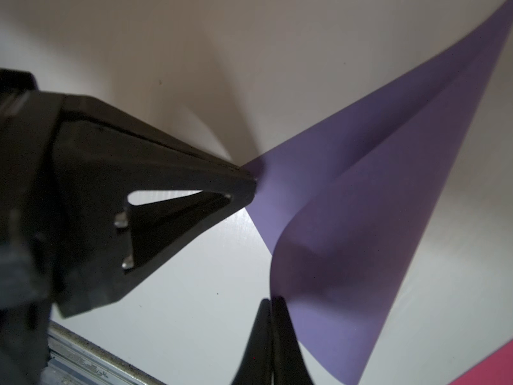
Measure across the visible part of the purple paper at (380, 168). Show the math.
Physical size ≈ 7.3 cm
Edges: (299, 134), (439, 194)
Size in the image = √((439 − 299)² + (194 − 134)²) = 152 px
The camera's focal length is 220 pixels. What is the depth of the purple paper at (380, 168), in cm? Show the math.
Depth = focal length × physical size ÷ size in the image = 220 × 7.3 ÷ 152 = 10.6 cm
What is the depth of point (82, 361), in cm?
26.1
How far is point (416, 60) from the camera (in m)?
0.091
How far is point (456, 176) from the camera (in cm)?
10.2
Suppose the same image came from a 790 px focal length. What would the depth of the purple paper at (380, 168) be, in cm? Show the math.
Depth = focal length × physical size ÷ size in the image = 790 × 7.3 ÷ 152 = 37.9 cm
